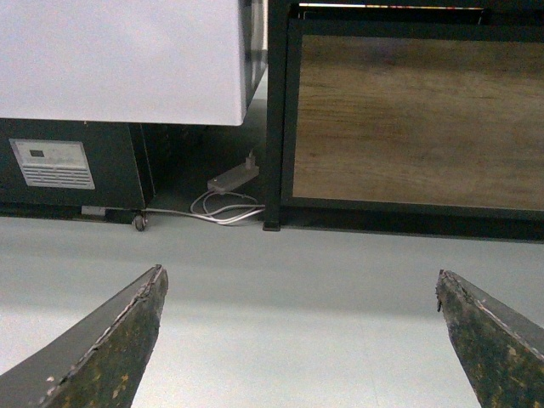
more remote of the spot at <376, 53> and the small caster at <138, 223>: The small caster at <138, 223>.
the spot at <480, 78> z distance from camera: 762 millimeters.
3D distance between the small caster at <138, 223> and the spot at <396, 127>: 762 millimeters.
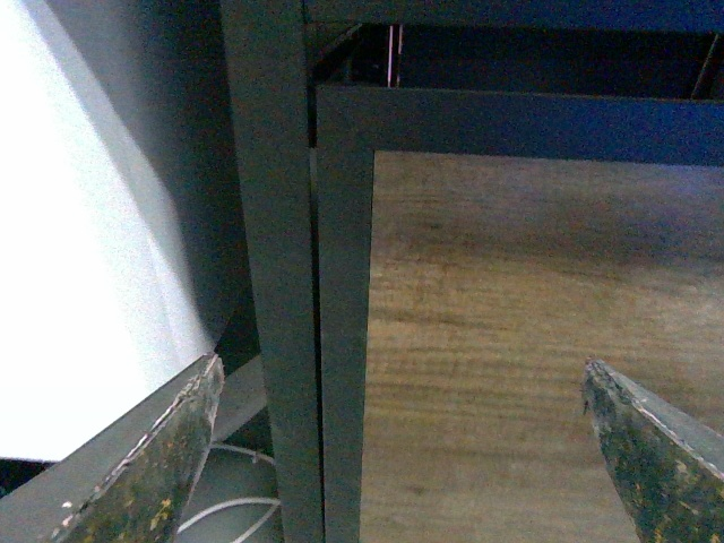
more remote of the wood-grain panel at <532, 341> and the spot at <510, 513>: The spot at <510, 513>.
the spot at <375, 303> z distance from camera: 268 millimeters.
3D distance between the spot at <692, 440> and the wood-grain panel at <532, 341>: 209 millimeters.
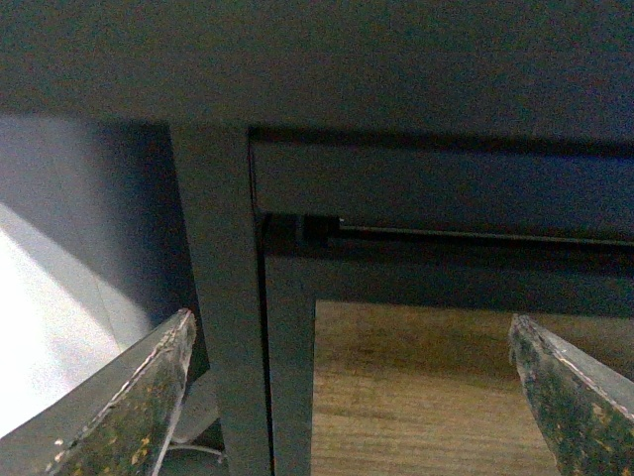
the spot at <121, 414> z distance from camera: 69 millimeters.
3D distance between the spot at <170, 328> and the spot at <118, 455>: 26 millimeters.
